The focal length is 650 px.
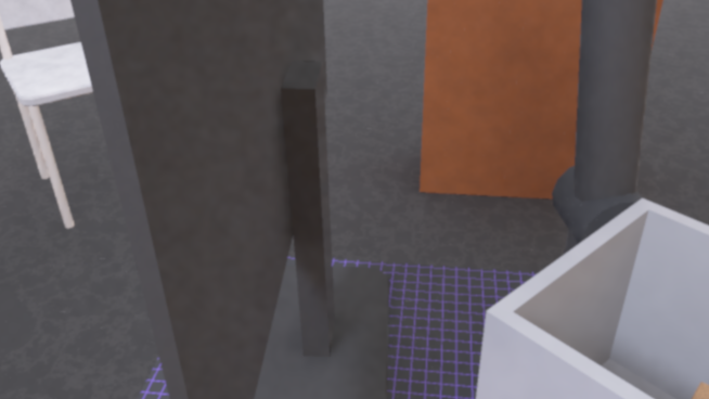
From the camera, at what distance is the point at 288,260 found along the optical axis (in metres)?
0.753

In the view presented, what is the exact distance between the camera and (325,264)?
56.1cm

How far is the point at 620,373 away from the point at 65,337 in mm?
1488

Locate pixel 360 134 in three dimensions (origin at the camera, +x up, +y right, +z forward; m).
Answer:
(0.260, 0.023, 2.626)

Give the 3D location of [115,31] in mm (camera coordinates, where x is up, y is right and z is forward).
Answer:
(50, -72, 194)

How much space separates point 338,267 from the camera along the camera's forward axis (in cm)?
72.5

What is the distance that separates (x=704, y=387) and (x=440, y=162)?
1699 mm

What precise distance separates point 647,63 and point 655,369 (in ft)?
0.877

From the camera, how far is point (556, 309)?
478 mm

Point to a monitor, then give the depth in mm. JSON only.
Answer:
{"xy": [229, 174], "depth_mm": 332}

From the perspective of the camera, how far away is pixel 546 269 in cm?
46.4

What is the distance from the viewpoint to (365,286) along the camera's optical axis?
0.696 m

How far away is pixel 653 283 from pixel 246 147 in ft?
1.217

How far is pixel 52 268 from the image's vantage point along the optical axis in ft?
6.341

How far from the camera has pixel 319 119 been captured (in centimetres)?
49.5
